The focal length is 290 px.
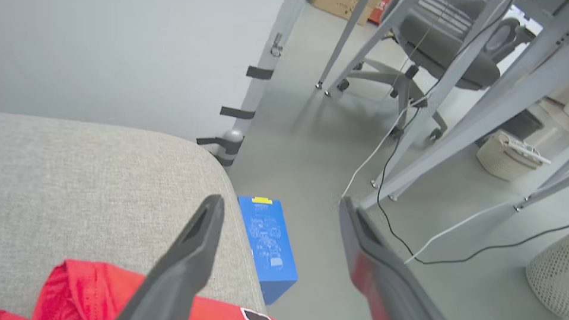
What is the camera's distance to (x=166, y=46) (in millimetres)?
453

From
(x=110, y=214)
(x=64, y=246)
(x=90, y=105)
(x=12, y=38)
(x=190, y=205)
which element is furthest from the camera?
(x=90, y=105)

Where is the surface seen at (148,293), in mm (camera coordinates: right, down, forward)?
(-32, 31, 65)

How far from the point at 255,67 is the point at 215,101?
10.2cm

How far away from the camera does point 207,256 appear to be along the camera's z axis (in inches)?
3.33

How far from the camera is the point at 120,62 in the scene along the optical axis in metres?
0.451

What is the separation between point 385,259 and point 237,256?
0.825 feet

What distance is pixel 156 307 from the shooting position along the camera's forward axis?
6.2cm

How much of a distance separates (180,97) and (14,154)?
0.307m

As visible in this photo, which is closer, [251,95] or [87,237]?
[87,237]

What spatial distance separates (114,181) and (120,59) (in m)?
0.261

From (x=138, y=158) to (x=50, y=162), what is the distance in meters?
0.082

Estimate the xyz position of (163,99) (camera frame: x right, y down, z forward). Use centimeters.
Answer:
(-22.2, -11.0, 52.4)

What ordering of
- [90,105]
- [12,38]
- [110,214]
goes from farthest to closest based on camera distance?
[90,105]
[12,38]
[110,214]

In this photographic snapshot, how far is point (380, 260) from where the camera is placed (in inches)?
3.02

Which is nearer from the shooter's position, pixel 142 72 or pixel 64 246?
pixel 64 246

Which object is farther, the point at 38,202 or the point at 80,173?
the point at 80,173

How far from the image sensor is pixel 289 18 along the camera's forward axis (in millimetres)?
484

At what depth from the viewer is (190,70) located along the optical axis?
49.8cm

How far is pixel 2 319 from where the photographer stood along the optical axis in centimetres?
15.2

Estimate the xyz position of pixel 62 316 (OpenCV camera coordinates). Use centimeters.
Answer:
(-14.0, 9.9, 16.6)

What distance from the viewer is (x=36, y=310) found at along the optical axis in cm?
16.0

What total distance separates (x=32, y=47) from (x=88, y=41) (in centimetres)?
7.7
